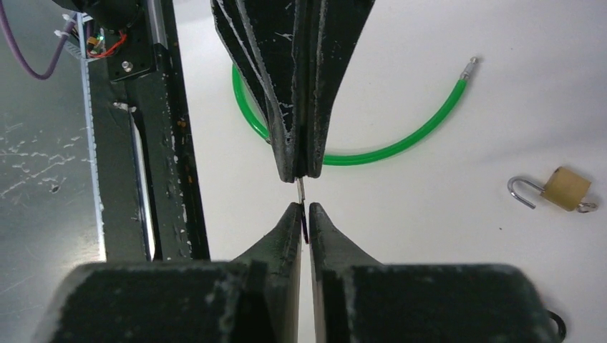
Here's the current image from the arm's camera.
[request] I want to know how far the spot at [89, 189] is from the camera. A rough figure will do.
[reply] about 42 centimetres
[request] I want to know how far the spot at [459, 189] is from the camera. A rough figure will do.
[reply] about 34 centimetres
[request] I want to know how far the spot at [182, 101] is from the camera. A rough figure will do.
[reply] about 43 centimetres
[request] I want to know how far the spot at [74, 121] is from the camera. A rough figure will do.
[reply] about 44 centimetres
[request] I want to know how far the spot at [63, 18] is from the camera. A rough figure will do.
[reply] about 47 centimetres
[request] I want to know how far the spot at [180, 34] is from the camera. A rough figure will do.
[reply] about 44 centimetres
